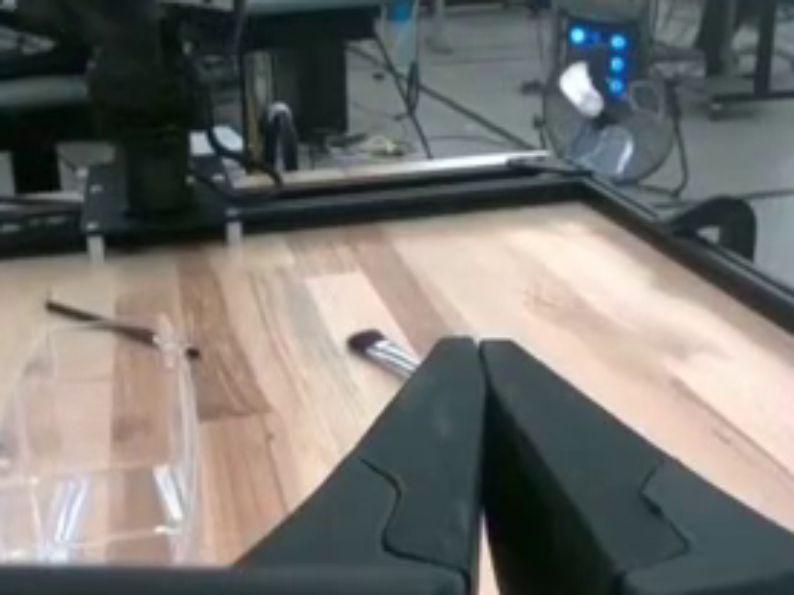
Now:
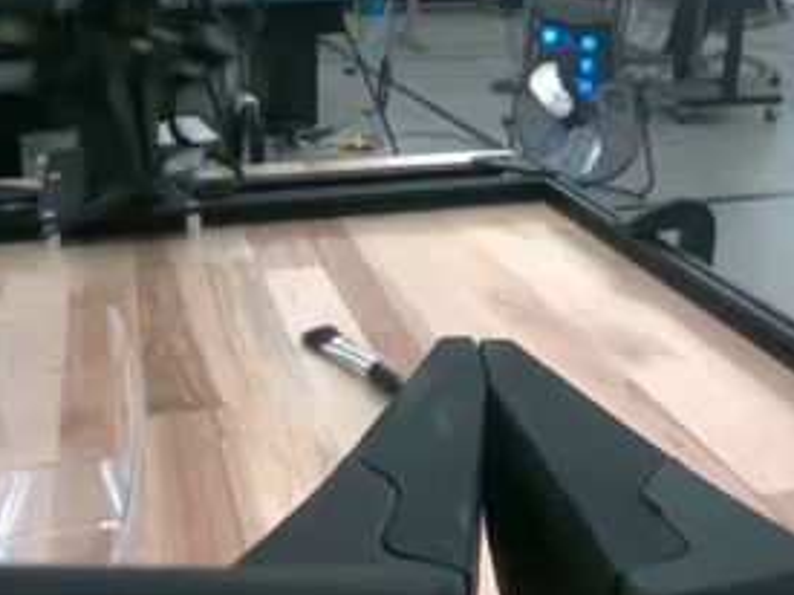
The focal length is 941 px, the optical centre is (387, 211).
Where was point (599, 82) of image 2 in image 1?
[629, 80]
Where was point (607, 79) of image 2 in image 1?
[638, 77]
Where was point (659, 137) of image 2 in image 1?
[692, 133]
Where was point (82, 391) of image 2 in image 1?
[131, 399]
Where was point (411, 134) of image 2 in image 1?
[442, 137]
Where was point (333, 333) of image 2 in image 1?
[377, 337]
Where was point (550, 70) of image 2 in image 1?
[579, 70]
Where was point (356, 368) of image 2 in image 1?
[401, 371]
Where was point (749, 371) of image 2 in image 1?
out of view
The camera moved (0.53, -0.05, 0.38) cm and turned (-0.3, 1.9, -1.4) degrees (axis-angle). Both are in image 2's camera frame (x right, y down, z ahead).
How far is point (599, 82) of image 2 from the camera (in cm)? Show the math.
In image 1: (629, 80)
Lens distortion: small
Corrected for the turn = (629, 80) rotated by (0.3, -1.9, 1.4) degrees = (599, 82)
Shift in x = 599 - 599 = 0 px, too small to triangulate
Estimated depth ≈ 357.0 cm
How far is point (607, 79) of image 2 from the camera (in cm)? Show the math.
In image 1: (638, 77)
Lens distortion: small
Corrected for the turn = (638, 77) rotated by (0.3, -1.9, 1.4) degrees = (608, 79)
Shift in x = 608 - 607 = 1 px, too small to triangulate
Estimated depth ≈ 359.8 cm
